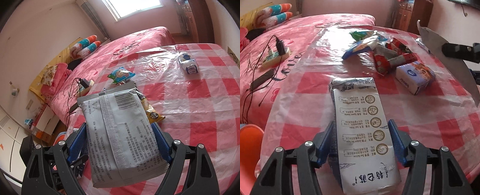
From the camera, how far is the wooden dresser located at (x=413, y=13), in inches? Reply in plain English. The distance from the camera to the wooden dresser located at (x=413, y=13) is 40.3 inches.
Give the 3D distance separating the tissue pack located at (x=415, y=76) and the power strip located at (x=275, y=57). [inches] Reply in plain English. The distance from the tissue pack located at (x=415, y=76) to the power strip located at (x=275, y=57) is 22.5 inches.
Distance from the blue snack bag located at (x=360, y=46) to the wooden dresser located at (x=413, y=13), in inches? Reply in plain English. The 3D distance between the wooden dresser located at (x=413, y=13) and the blue snack bag located at (x=360, y=46) comes to 60.6 inches.
